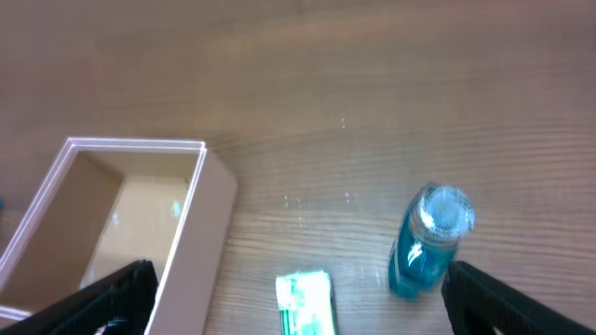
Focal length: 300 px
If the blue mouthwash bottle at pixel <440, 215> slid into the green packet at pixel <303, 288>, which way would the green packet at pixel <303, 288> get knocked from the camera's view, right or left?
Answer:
left
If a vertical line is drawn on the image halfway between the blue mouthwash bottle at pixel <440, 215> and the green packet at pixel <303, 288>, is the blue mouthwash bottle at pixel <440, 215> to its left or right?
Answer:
right
